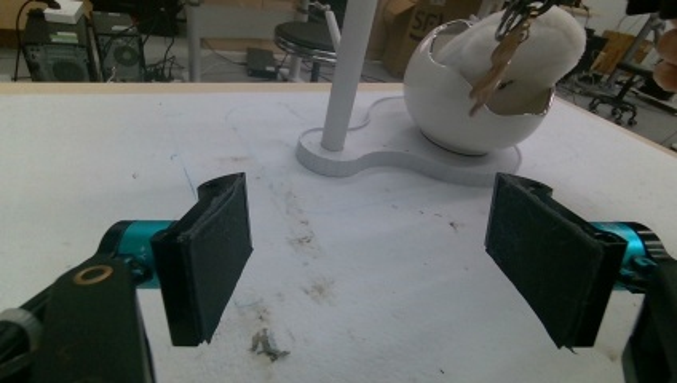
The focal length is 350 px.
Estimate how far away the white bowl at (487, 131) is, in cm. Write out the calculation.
Physical size ≈ 12.5 cm
Edge pixels: (414, 54), (524, 138)
Size in pixels = sqrt((524 - 414)^2 + (138 - 54)^2) = 138 px
Distance from the camera = focal length * physical size / size in pixels = 350 * 12.5 / 138 = 31.7 cm
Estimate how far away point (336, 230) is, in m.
0.23
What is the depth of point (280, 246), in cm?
21.0
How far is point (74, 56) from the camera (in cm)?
112.6
